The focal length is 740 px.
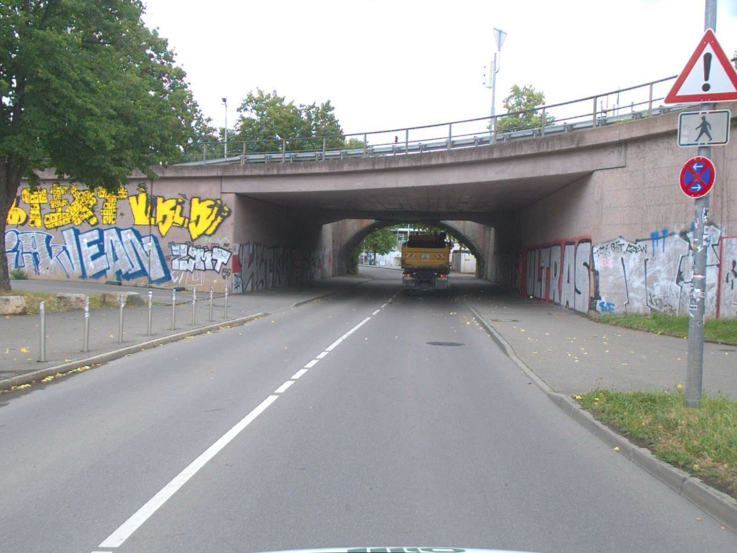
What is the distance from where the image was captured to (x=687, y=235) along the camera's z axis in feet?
67.5

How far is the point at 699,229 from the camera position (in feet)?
66.3

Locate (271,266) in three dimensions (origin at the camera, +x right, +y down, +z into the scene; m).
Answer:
(-5.47, -0.53, 41.78)

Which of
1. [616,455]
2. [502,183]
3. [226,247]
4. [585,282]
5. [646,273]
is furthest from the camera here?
[226,247]

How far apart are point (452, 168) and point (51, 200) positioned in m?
20.5

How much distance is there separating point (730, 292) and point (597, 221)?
504cm

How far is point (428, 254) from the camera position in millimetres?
39176

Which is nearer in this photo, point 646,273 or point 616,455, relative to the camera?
point 616,455

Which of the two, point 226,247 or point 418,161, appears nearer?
point 418,161

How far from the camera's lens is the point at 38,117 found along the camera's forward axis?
1958cm

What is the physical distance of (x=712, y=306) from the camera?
65.1ft

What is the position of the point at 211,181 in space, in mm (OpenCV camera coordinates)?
(-7235, -4178, 34250)

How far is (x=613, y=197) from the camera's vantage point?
22.9m

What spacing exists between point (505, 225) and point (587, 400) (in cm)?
4400

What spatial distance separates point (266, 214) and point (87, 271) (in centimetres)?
959

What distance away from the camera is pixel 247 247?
36.2m

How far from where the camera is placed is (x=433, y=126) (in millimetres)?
28515

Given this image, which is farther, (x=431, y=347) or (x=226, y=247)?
(x=226, y=247)

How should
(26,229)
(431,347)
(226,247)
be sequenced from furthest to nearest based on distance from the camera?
(26,229), (226,247), (431,347)

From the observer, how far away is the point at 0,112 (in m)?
21.2

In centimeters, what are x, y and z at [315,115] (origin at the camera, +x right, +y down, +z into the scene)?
(-448, -1284, 6239)

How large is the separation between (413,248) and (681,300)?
774 inches

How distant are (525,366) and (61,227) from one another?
1177 inches
